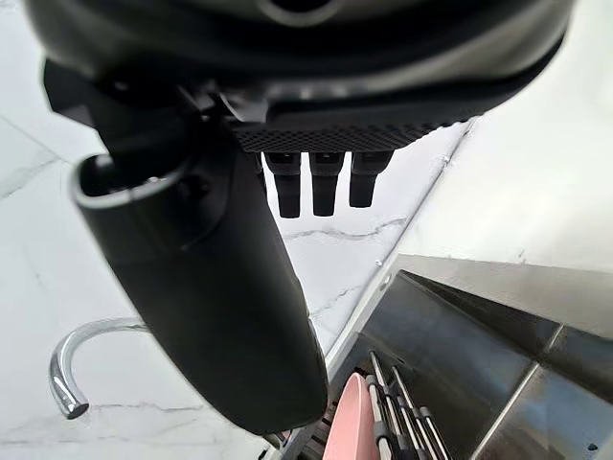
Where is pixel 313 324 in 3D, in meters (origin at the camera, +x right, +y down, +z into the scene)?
(0.006, 0.165, 0.523)

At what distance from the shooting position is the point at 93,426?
559mm

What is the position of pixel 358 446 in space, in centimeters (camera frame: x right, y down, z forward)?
(3.6, 15.9, 21.6)

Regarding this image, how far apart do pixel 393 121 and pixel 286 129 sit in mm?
23

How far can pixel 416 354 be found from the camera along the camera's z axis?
0.353 metres

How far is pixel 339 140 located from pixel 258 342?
0.171ft

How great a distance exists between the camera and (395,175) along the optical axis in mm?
513

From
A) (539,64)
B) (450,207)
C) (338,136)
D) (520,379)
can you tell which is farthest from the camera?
(450,207)

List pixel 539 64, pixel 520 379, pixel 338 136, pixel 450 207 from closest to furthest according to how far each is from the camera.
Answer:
pixel 539 64 < pixel 338 136 < pixel 520 379 < pixel 450 207

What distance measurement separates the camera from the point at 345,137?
2.78 inches

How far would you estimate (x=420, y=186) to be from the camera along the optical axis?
50.5 centimetres

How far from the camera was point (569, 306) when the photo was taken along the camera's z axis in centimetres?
8.0

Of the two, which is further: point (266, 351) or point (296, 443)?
point (296, 443)

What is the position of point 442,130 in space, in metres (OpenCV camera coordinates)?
(0.231, -0.178, 0.502)

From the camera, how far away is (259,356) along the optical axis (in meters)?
0.067

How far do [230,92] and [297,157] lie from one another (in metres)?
0.064

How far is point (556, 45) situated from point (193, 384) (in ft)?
0.323

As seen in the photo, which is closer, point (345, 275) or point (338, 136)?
point (338, 136)

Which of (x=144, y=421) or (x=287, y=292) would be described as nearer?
(x=287, y=292)

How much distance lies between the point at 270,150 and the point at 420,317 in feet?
1.098

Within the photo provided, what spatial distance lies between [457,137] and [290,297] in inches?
20.89

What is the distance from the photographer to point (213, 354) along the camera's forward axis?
0.208ft

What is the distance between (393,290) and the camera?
36.4 centimetres
